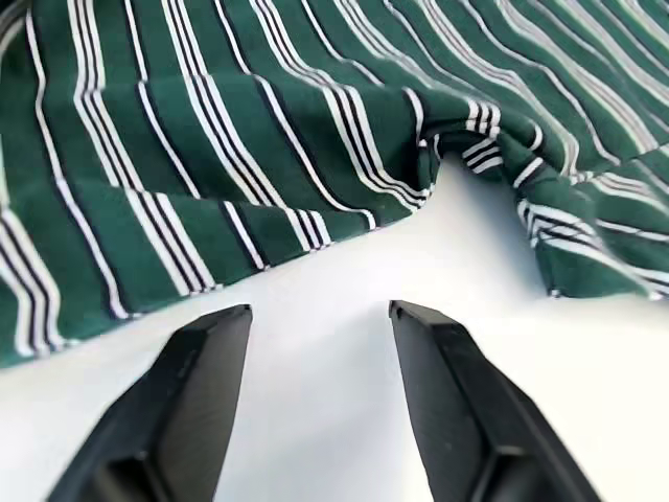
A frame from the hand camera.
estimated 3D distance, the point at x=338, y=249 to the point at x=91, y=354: 9.3 cm.
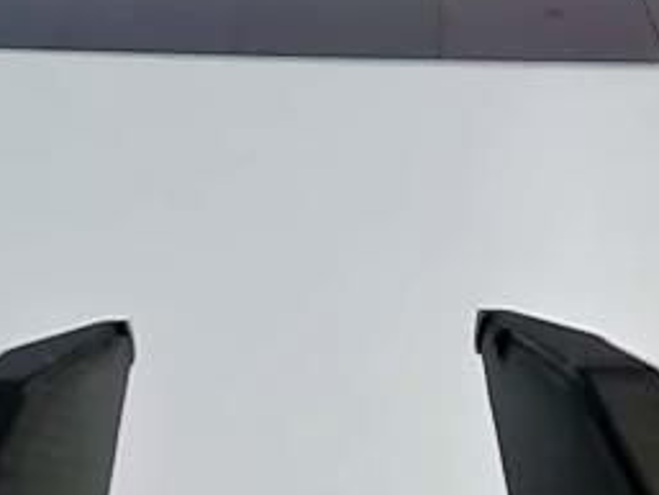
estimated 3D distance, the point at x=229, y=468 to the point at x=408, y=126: 17.1 cm.
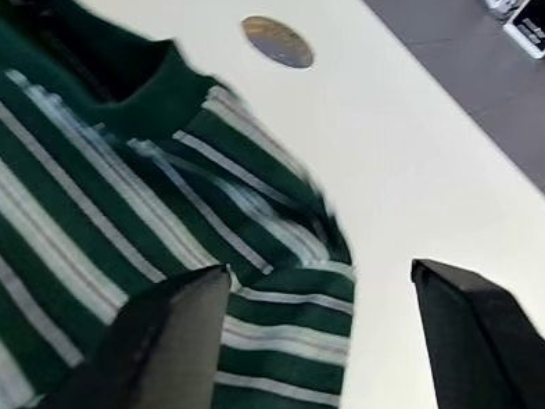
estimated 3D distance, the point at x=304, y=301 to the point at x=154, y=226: 7.3 cm.
